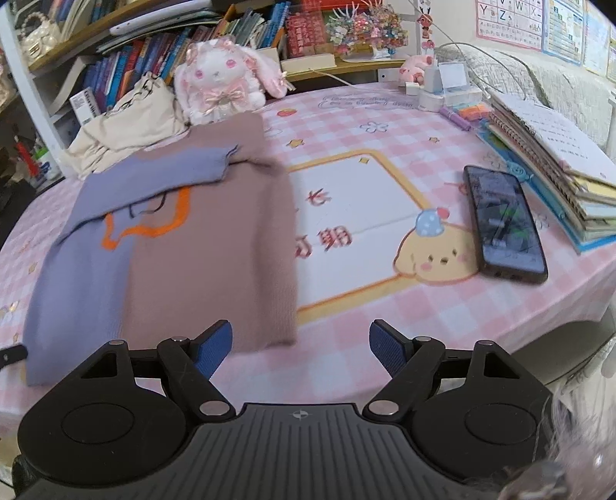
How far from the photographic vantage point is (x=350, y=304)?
21.5 centimetres

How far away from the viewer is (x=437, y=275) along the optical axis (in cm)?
21.7

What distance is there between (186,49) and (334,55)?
34.6 cm

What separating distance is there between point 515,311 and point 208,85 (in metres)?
0.566

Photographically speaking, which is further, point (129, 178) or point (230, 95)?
point (230, 95)

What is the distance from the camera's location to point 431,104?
1.354ft

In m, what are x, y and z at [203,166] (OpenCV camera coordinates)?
(-0.123, -0.120, 0.349)

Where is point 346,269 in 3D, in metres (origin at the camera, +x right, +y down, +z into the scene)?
(0.040, 0.008, 0.237)

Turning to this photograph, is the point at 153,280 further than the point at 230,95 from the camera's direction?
No

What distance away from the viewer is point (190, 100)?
47.9cm

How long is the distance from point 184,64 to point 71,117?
1.383ft

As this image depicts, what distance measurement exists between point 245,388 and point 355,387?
0.244 feet

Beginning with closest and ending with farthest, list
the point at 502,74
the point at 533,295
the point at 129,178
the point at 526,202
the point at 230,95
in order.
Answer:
the point at 533,295, the point at 526,202, the point at 129,178, the point at 230,95, the point at 502,74

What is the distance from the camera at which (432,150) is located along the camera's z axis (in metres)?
0.340

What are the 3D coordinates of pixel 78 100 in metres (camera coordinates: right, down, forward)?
(-0.503, -0.363, 0.441)

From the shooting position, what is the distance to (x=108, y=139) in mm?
493

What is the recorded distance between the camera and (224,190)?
33.0 cm

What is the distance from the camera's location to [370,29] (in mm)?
488

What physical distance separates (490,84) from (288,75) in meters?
0.613

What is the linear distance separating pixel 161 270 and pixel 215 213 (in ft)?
0.284

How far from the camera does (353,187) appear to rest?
306 mm

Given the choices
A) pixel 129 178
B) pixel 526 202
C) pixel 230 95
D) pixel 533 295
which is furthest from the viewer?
pixel 230 95

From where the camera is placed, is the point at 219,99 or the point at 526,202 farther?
the point at 219,99
